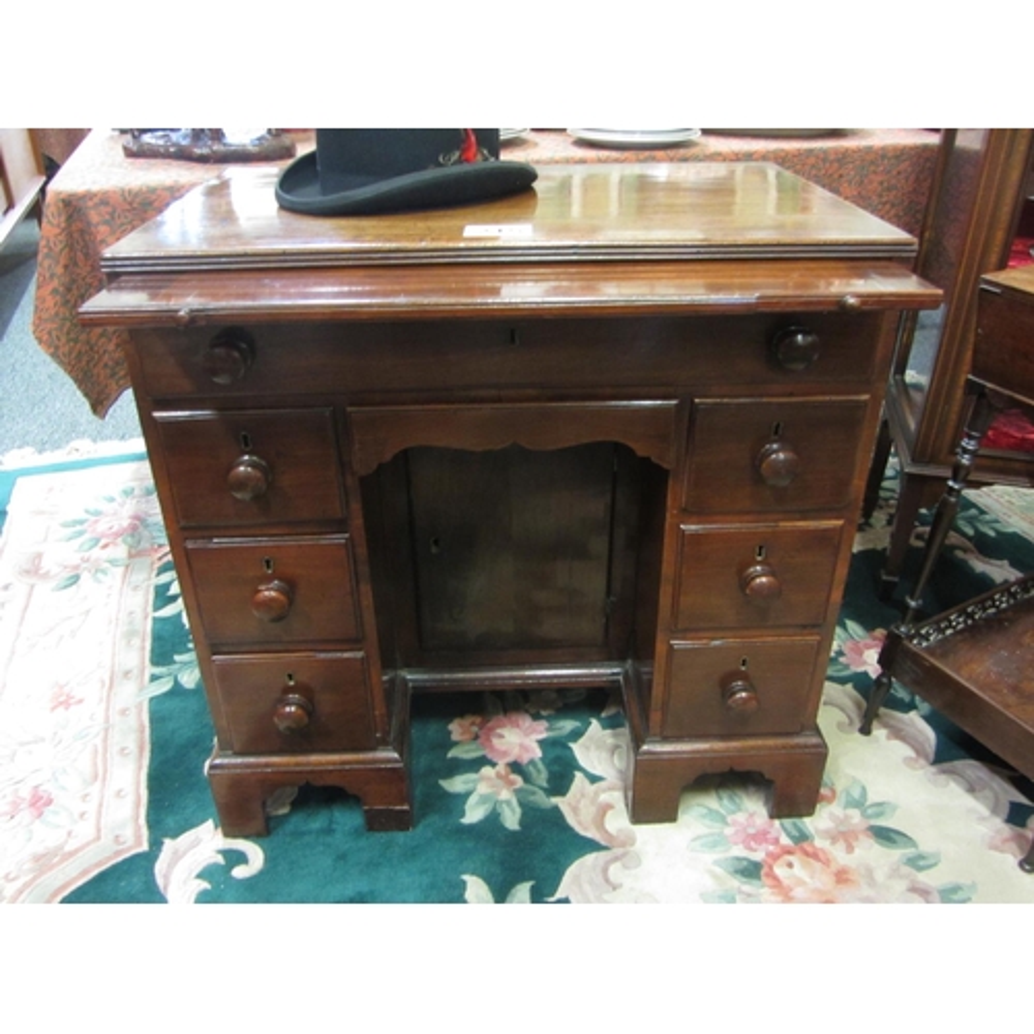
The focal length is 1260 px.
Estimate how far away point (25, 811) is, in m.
1.575
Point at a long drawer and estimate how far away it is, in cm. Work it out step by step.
Pixel: (513, 356)
Edge pixels: (141, 362), (867, 350)
Apparent span = √((867 - 141)² + (362 - 350)²) = 726 px
Actual span ≈ 72.4 cm
Depth = focal length × actual span / apparent span = 1260 × 72.4 / 726 = 125.7 cm
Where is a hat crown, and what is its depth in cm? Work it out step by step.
Pixel: (389, 151)
Edge pixels: (317, 162), (497, 139)
Apparent span = √((497 - 317)² + (162 - 139)²) = 181 px
Actual span ≈ 19.8 cm
Depth = focal length × actual span / apparent span = 1260 × 19.8 / 181 = 137.8 cm
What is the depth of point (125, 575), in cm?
205.7
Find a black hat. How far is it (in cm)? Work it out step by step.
Pixel: (398, 172)
Edge pixels: (280, 178), (530, 166)
Apparent span = √((530 - 280)² + (178 - 166)²) = 250 px
Actual span ≈ 27.4 cm
Depth = focal length × actual span / apparent span = 1260 × 27.4 / 250 = 138.1 cm
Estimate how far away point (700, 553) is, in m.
1.369
